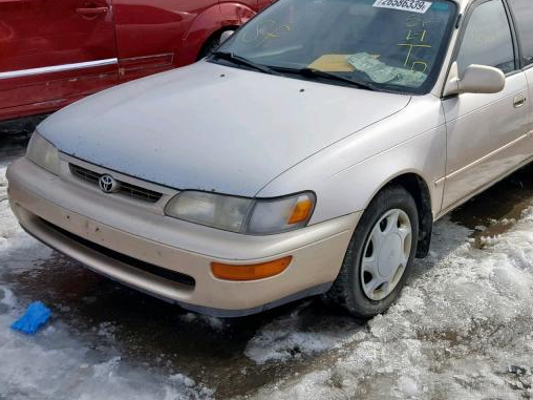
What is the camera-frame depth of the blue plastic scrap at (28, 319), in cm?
292.2
